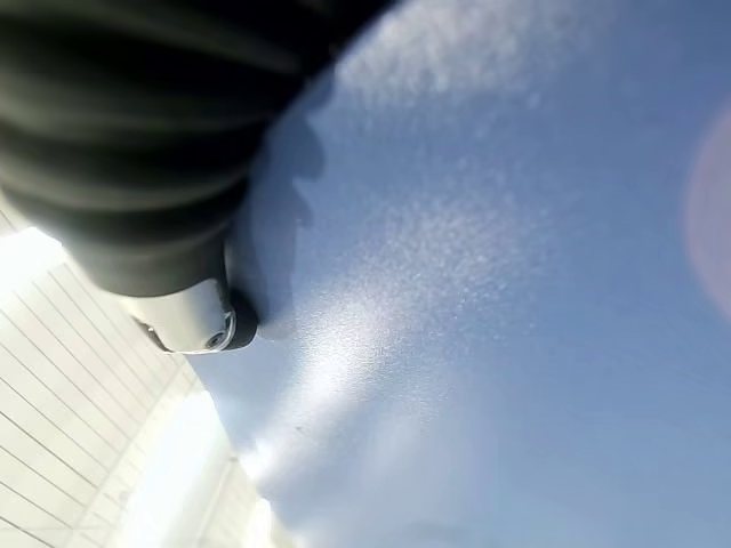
Prompt: Pixel 409,445 is how far from the camera? A rough figure will do.
Response: 124mm

Prompt: For this image, determine the depth of pixel 410,176. A rough figure will do.
Response: 64mm

Prompt: Could you estimate how far pixel 441,491 is from the camera? A rough figure will do.
Response: 141mm

Prompt: Checking: how far is pixel 484,347 from pixel 441,491? A rough figure will do.
Response: 87mm

Prompt: Quick one: how much further out is pixel 462,458 than pixel 484,347? A rough figure will do.
Response: 35mm

Prompt: Estimate, in the real 3D scene, the distance from pixel 410,176 to pixel 543,399. A rough figure will do.
Response: 62mm

